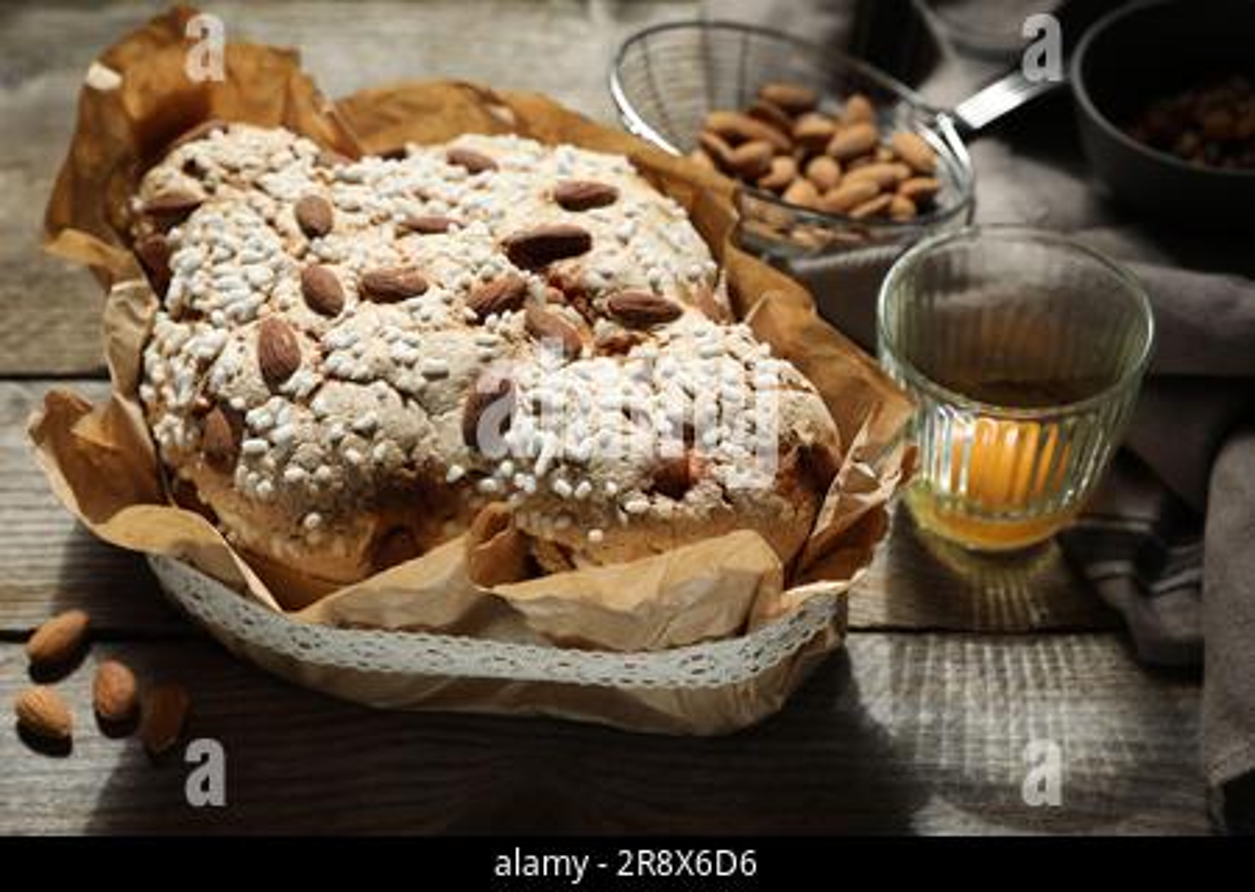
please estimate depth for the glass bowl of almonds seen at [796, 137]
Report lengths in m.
0.898 m or so.
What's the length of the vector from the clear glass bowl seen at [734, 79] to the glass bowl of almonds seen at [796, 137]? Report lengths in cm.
The distance is about 4.6 cm.
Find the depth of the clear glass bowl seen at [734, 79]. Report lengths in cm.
Looks like 93.2 cm.
